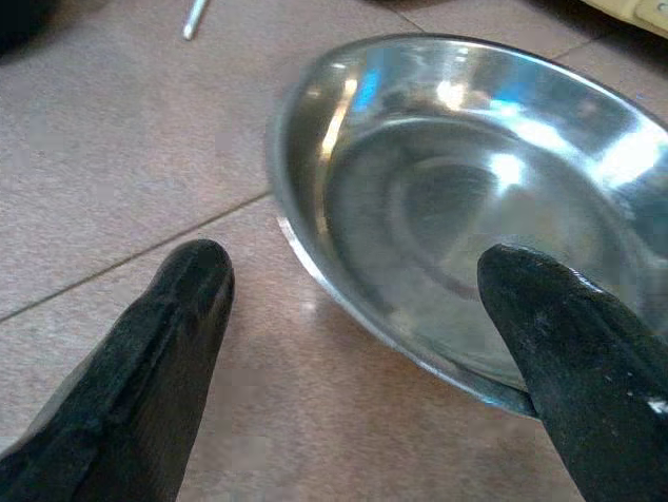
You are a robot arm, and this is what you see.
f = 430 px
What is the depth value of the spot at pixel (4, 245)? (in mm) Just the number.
134
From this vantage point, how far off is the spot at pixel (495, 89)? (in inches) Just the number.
7.4
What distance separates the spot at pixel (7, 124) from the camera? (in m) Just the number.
0.163
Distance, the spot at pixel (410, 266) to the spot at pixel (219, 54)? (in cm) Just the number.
14.3
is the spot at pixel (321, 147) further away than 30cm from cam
No
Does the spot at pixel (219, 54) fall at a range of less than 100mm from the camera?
No
